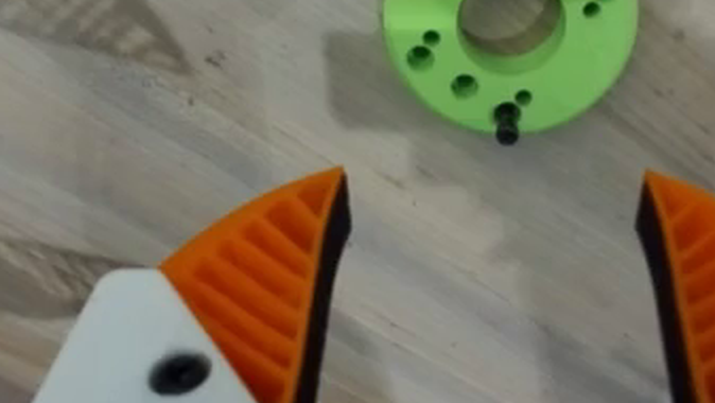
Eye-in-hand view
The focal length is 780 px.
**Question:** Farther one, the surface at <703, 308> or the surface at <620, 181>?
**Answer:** The surface at <620, 181>

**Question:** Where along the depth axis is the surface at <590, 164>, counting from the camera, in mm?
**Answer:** 305 mm

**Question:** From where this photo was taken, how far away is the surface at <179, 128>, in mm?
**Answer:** 322 mm

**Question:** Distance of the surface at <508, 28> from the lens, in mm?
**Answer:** 279 mm

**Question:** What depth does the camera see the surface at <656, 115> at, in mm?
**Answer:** 291 mm

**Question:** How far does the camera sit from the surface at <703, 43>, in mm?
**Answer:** 273 mm

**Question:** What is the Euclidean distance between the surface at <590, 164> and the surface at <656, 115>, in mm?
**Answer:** 33 mm

